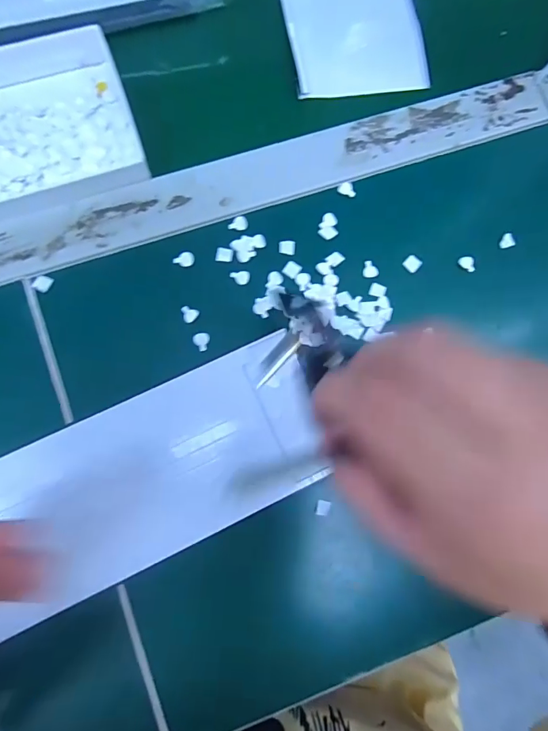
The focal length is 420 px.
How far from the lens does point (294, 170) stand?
283 millimetres

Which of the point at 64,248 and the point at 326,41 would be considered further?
the point at 326,41

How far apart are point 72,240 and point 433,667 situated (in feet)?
1.506

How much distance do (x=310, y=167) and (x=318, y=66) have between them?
0.079 meters

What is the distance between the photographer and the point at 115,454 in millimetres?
258

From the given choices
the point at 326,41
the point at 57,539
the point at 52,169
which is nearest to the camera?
the point at 57,539

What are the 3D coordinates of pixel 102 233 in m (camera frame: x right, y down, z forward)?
(-0.111, -0.086, 0.268)

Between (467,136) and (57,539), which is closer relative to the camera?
(57,539)

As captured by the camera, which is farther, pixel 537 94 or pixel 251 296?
pixel 537 94

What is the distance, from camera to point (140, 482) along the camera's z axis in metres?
0.258

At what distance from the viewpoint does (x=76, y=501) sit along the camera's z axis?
25.1cm

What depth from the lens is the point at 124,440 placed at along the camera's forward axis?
0.852 ft

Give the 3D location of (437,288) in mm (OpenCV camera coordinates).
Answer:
(112, -53, 286)

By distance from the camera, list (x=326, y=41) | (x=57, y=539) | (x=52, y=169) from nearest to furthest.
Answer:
(x=57, y=539) → (x=52, y=169) → (x=326, y=41)

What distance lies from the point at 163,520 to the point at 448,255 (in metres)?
0.255

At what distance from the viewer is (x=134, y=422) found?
0.858 ft

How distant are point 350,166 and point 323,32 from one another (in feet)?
0.352

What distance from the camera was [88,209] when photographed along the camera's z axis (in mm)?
270

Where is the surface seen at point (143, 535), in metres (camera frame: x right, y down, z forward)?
(-0.079, 0.102, 0.252)

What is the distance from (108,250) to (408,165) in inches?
8.40

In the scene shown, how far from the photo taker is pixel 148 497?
257 mm

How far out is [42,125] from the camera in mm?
274
